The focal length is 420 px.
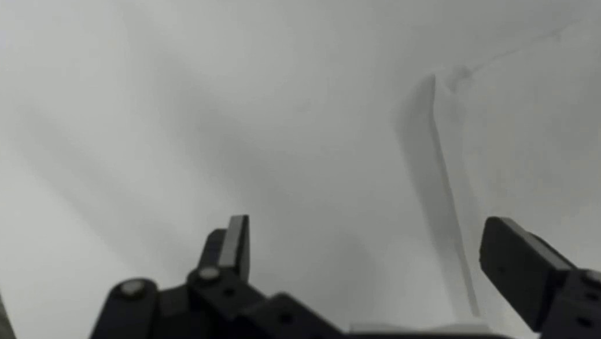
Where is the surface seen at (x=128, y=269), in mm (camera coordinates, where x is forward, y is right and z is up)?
(271, -112, -65)

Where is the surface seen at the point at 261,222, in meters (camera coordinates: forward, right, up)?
(0.249, -0.023, -0.031)

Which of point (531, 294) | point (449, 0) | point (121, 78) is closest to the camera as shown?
point (531, 294)

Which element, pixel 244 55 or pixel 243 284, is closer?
pixel 243 284

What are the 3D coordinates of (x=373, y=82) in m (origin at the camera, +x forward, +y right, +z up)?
(0.216, 0.036, 0.043)

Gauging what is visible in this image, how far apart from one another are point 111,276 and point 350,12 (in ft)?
0.718

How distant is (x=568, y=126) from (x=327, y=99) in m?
0.119

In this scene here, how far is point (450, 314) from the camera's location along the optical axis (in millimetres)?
258

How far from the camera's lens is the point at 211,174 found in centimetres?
24.1

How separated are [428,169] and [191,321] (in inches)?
6.28

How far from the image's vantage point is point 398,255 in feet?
0.813

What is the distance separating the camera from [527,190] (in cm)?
22.7

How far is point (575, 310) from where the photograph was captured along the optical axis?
0.315 feet

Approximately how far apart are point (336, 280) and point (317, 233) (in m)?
0.034

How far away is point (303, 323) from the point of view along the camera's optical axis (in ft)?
0.290

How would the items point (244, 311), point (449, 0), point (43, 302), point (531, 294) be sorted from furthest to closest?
point (43, 302) → point (449, 0) → point (531, 294) → point (244, 311)

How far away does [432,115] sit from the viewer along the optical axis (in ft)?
0.718

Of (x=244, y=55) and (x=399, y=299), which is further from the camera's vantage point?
(x=399, y=299)

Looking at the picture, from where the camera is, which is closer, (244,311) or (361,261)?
(244,311)

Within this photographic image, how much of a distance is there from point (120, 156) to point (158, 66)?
0.058 meters

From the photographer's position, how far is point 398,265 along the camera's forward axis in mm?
250

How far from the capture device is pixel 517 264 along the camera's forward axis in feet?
0.458

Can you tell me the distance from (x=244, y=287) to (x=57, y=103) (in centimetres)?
18.8
